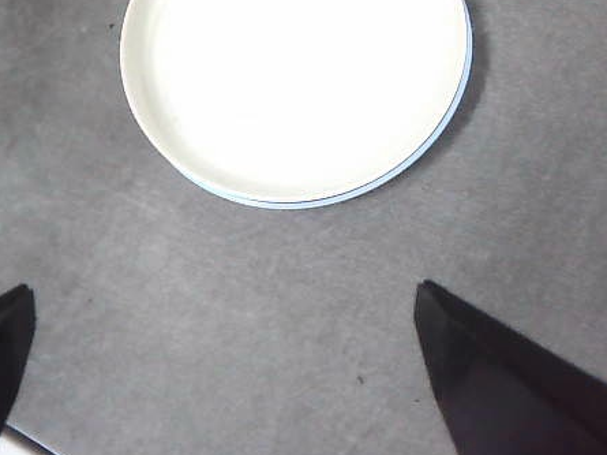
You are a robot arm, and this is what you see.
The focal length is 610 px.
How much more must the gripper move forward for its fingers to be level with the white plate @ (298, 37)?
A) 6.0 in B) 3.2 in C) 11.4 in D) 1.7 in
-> C
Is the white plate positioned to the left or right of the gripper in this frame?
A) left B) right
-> B
